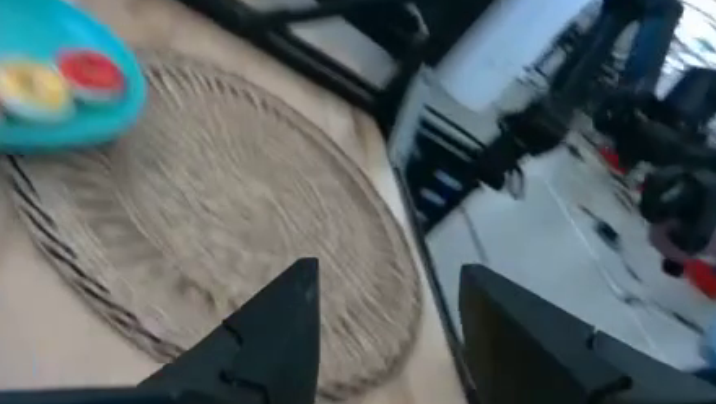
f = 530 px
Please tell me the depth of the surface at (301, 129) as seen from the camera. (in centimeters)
59.6cm

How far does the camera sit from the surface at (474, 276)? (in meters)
0.101m

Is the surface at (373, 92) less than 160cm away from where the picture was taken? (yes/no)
Yes

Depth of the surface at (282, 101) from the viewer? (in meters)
0.615m

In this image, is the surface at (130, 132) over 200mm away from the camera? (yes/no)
Yes

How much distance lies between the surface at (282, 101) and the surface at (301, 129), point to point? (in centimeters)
4.7cm

